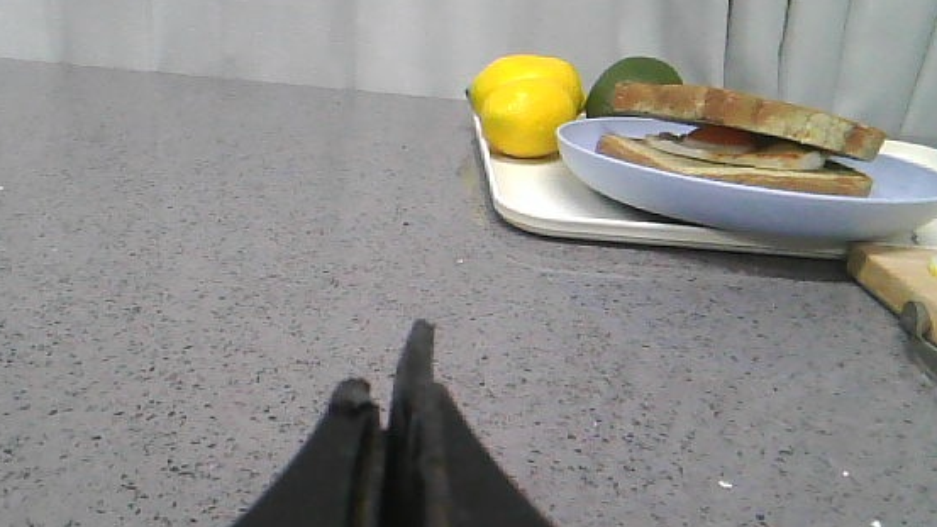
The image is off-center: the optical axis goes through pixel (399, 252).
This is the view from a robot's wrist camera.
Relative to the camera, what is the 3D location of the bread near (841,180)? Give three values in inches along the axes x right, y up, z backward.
[10.1, 1.6, -19.2]
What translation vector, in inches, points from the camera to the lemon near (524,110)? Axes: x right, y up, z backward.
[3.4, 3.8, -22.3]
